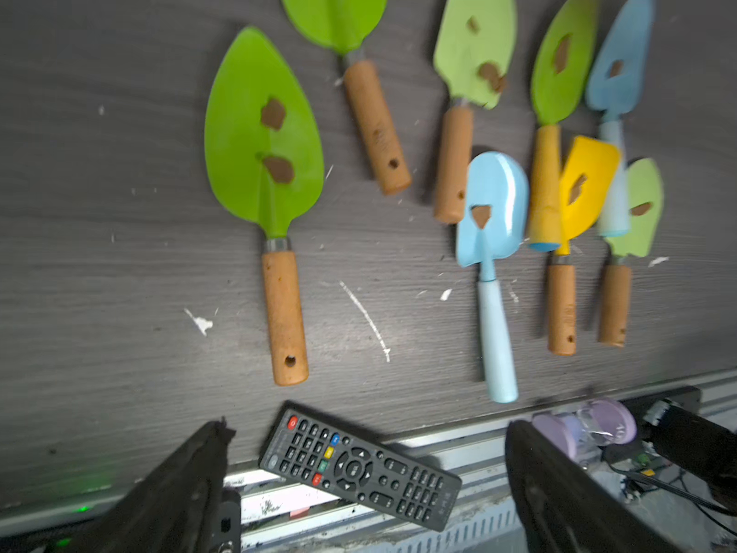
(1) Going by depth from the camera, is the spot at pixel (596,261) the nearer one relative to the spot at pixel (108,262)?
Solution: No
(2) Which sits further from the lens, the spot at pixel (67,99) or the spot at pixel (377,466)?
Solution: The spot at pixel (377,466)
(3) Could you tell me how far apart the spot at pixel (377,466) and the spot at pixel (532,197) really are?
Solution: ~24 centimetres
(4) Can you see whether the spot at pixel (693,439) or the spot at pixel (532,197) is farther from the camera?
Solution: The spot at pixel (693,439)
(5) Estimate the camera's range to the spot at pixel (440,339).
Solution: ~27 centimetres
